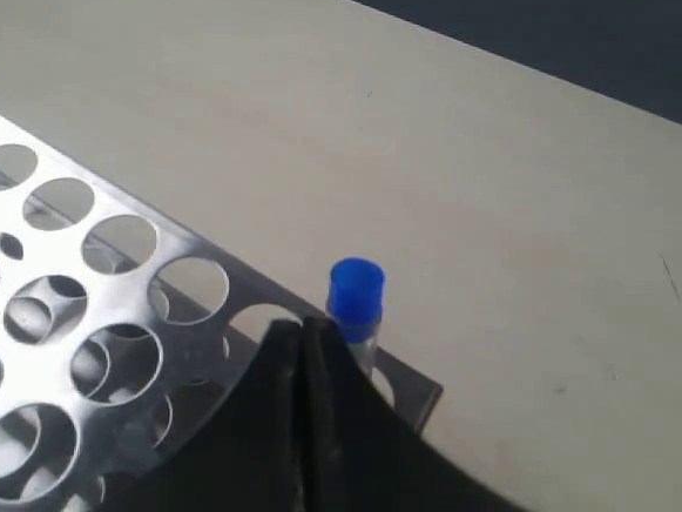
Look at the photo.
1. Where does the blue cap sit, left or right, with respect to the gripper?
Right, as far as I can tell.
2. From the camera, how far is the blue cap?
The depth is 0.118 m.
